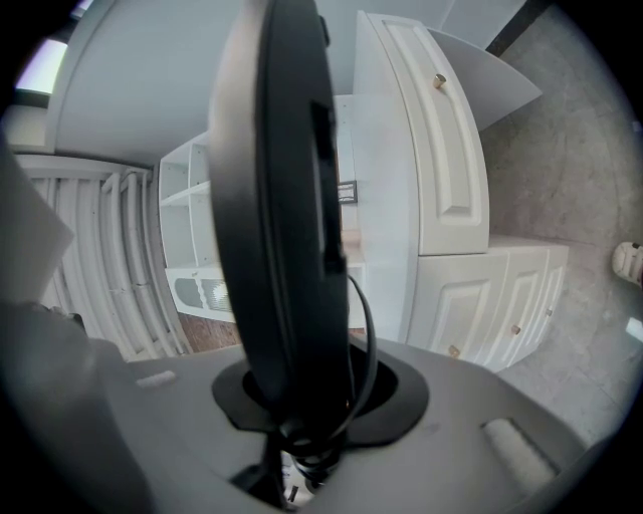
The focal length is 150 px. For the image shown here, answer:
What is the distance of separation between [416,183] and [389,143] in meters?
0.121

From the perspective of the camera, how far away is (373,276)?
447 mm

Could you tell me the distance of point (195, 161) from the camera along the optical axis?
57.3cm

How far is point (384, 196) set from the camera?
0.993 feet

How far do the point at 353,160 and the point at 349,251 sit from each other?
0.455 metres

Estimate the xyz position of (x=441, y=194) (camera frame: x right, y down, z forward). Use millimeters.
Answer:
(171, -91, 177)

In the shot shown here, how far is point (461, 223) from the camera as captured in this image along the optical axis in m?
0.179

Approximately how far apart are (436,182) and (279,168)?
0.775 ft

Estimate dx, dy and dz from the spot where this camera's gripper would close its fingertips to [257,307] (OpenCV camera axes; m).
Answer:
(-0.014, -0.037, -0.062)

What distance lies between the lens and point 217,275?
2.031ft

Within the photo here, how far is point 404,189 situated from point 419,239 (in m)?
0.080

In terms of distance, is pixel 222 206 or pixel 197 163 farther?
pixel 197 163

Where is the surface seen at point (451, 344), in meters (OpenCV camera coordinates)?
(0.256, 0.175, 0.223)

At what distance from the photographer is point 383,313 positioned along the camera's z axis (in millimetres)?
339

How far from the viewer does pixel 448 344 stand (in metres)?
0.223

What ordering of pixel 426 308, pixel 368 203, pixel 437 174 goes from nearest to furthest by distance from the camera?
pixel 437 174 < pixel 426 308 < pixel 368 203

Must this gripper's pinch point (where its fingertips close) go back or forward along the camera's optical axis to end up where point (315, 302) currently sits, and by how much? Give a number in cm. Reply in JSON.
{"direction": "back", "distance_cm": 5.9}

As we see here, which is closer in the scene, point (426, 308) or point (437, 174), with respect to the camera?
point (437, 174)

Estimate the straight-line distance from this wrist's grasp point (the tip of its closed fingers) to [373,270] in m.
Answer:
0.374

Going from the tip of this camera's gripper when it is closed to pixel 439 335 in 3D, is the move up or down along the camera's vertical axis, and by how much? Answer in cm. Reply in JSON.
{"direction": "down", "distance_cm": 9.3}

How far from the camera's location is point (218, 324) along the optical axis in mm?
1089

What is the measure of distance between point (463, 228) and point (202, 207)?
1.007m

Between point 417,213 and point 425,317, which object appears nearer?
point 417,213

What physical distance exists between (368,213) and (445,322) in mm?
376

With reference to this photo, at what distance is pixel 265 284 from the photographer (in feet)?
0.140

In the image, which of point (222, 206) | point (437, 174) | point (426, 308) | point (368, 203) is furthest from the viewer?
point (368, 203)

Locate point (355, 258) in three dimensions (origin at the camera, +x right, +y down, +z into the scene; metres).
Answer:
(0.135, 0.006, 0.626)
